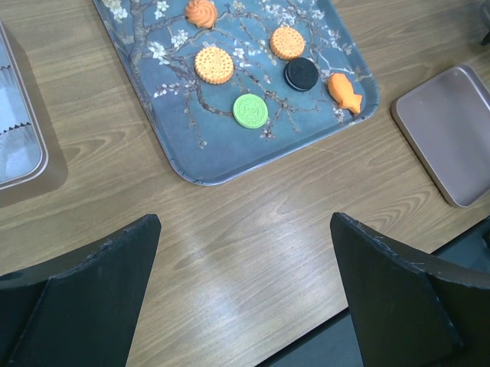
Q1. Which is the farther of the orange fish cookie at (341,88) and the glossy tray at (208,148) from the gripper's fingertips?
A: the glossy tray
B: the orange fish cookie
A1. B

Q2. If the robot picked up the glossy tray at (208,148), which way would it have to carry it in the image to reach the black disc cookie at (300,70), down or up?
A: down
B: up
A2. B

Q3. If the robot picked up the glossy tray at (208,148), which horizontal direction would it need to carry it to reach the black disc cookie at (300,70)?
A: right
B: left
A3. A

Q4. the move from the orange fish cookie at (341,88) to the green disc cookie at (250,112) in camera left/right, up/down, forward/back?
A: right: 12.3cm; down: 4.1cm; back: 3.1cm
B: left: 12.3cm; down: 4.1cm; back: 3.1cm
C: left: 12.3cm; up: 4.1cm; back: 3.1cm
D: right: 12.3cm; up: 4.1cm; back: 3.1cm
A4. B

Q5. After a forward step of 20cm, would the gripper's fingertips sit beyond the black disc cookie at (300,70)?
A: No
B: Yes
A5. A

